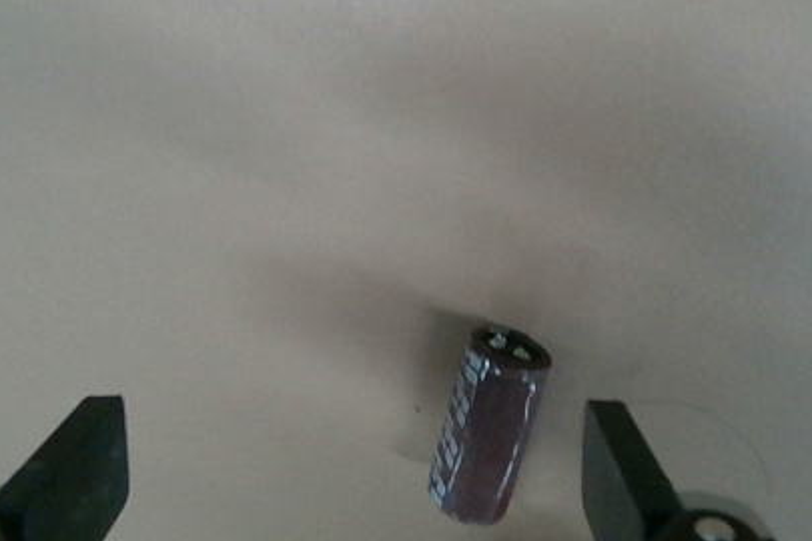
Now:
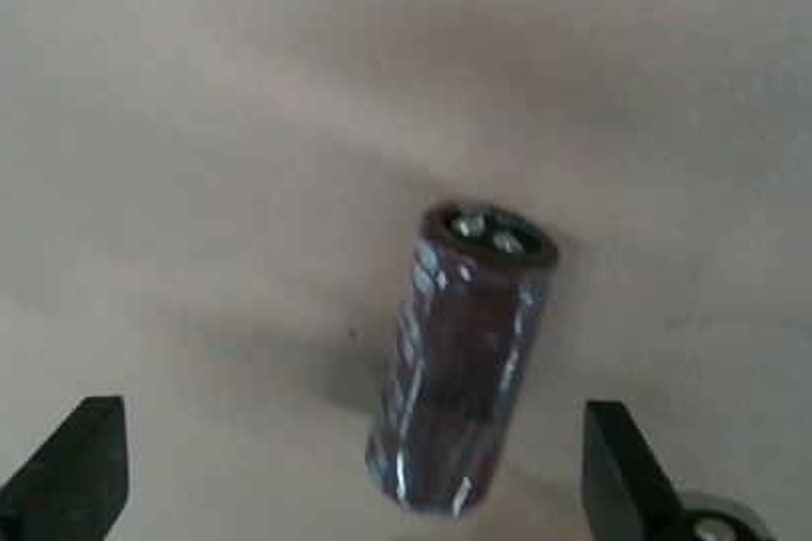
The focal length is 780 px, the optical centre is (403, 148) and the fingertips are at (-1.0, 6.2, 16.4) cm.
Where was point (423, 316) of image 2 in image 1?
[471, 398]
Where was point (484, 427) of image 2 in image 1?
[505, 469]
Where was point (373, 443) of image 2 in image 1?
[434, 479]
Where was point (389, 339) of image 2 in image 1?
[445, 412]
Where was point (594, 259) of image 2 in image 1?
[573, 361]
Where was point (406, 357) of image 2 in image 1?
[459, 422]
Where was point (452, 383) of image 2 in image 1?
[486, 440]
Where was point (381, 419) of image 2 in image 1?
[439, 463]
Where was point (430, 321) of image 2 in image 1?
[474, 401]
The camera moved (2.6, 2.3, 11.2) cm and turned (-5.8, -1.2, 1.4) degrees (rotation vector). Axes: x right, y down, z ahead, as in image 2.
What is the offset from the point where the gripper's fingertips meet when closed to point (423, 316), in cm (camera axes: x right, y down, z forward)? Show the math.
Match in image 1: (471, 398)
Lens distortion: small
Corrected for the turn = (471, 398) rotated by (5.8, 1.2, -1.4) degrees = (490, 312)
Parallax in x = 490 - 423 = 67 px
Pixels from centre = 490 - 403 = 87 px
Depth = (focal length * move right - pixels from centre * move ahead) / parallax = (780 * 2.6 - 87 * 11.2) / 67 = (2028 - 974.4) / 67 = 1053.6 / 67 = 15.7 cm
Right of the camera = (x - centre x) * depth / focal length = (423 - 403) * 15.7 / 780 = 0.4 cm
Down from the camera = (y - centre y) * depth / focal length = (316 - 148) * 15.7 / 780 = 3.4 cm
From the fingertips = (right, down, depth) - fingertips = (0.4, 3.4, 15.7) - (-1.0, 6.2, 16.4) = (1.4, -2.8, -0.7) cm
Between the fingers? no
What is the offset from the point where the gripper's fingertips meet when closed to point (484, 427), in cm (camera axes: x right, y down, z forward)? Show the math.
Match in image 1: (505, 469)
Lens distortion: small
Corrected for the turn = (505, 469) rotated by (5.8, 1.2, -1.4) degrees = (524, 378)
Parallax in y = 378 - 427 = -49 px
Pixels from centre = 378 - 148 = 230 px
Depth = (focal length * move down - pixels from centre * move ahead) / parallax = (780 * 2.3 - 230 * 11.2) / (-49) = (1794 - 2576) / (-49) = -782 / (-49) = 16.0 cm
Right of the camera = (x - centre x) * depth / focal length = (484 - 403) * 16.0 / 780 = 1.7 cm
Down from the camera = (y - centre y) * depth / focal length = (427 - 148) * 16.0 / 780 = 5.7 cm
From the fingertips = (right, down, depth) - fingertips = (1.7, 5.7, 16.0) - (-1.0, 6.2, 16.4) = (2.7, -0.5, -0.4) cm
Between the fingers? maybe
